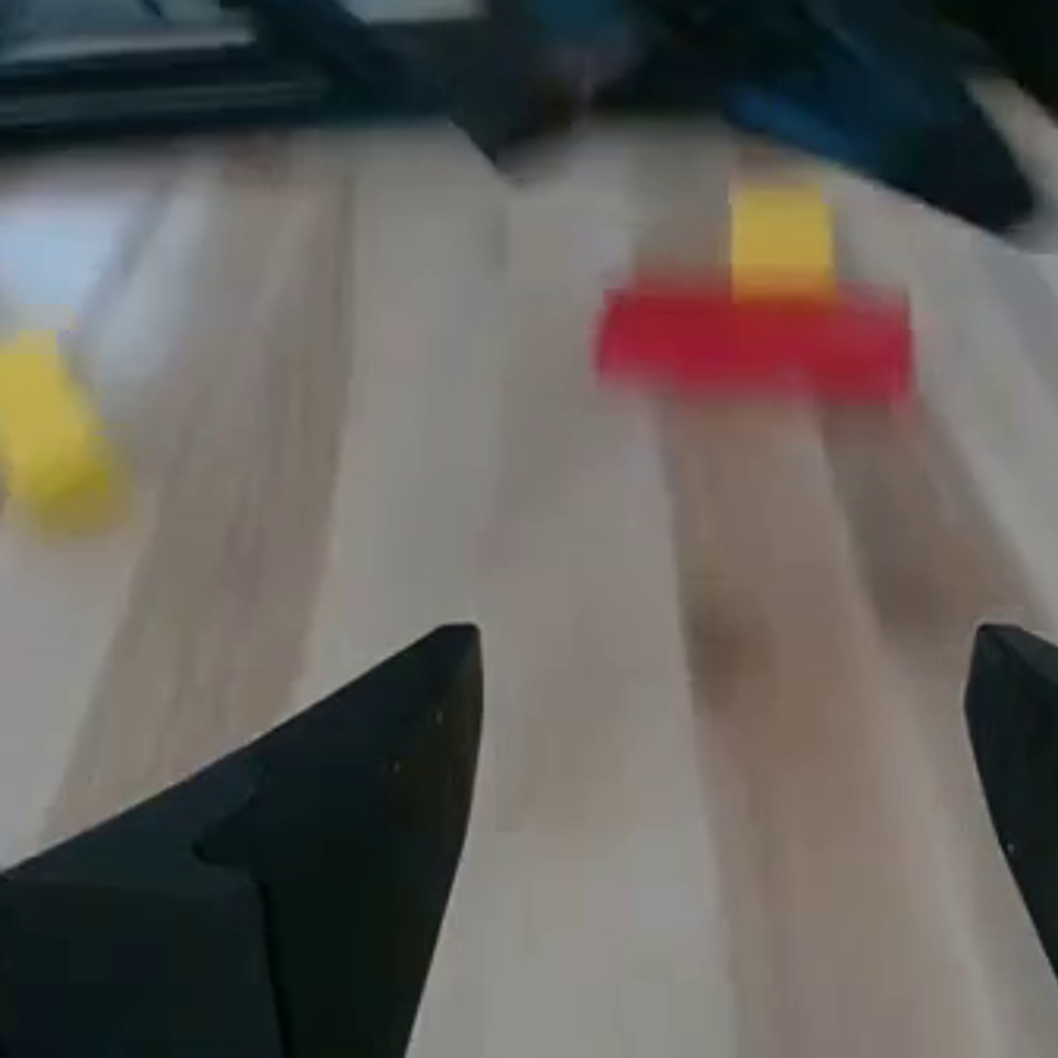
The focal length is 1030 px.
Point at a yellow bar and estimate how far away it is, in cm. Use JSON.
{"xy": [42, 425], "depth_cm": 27.8}
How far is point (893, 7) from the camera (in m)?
0.190
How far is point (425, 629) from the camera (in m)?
0.237
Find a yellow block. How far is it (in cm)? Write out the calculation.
Position in the image: (780, 237)
Edges: (729, 240), (833, 240)
Size in pixels = 833 − 729 = 104 px
Actual size ≈ 3.1 cm
Distance from the camera = focal length × actual size ÷ size in pixels = 1030 × 3.1 ÷ 104 = 30.7 cm
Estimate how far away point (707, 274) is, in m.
0.339
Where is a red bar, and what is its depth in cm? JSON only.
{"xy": [758, 340], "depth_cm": 29.2}
